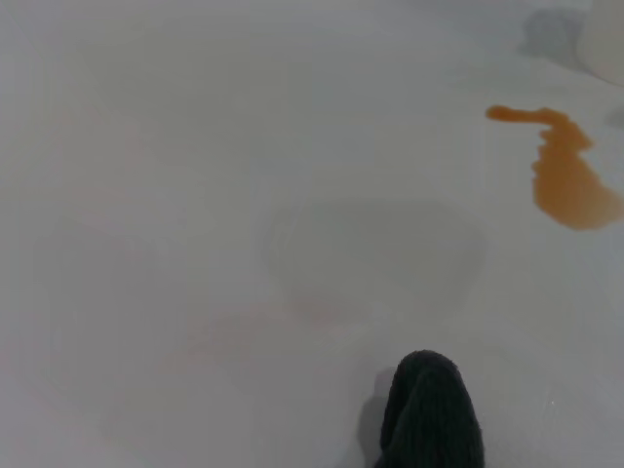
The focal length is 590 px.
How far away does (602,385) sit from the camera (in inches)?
9.19

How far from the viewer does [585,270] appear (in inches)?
10.56

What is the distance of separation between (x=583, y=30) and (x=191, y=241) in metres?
0.28

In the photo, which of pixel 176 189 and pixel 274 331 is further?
pixel 176 189

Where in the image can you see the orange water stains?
(563, 171)

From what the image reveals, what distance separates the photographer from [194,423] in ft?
0.68

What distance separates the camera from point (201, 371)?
0.715 ft

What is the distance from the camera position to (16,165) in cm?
26.9

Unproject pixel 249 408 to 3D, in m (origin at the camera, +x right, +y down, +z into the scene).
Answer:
(-0.020, 0.061, 0.212)

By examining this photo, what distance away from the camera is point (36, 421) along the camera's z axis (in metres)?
0.20

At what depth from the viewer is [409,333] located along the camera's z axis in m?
0.24

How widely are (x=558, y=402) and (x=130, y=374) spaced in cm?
15.9

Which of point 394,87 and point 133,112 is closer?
point 133,112

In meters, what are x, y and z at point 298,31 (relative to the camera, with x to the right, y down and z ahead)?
(-0.004, -0.124, 0.360)

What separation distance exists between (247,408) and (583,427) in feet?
0.41

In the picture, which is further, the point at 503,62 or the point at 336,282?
the point at 503,62

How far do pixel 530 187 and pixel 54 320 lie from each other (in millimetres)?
226

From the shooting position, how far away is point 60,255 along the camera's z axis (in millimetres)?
242
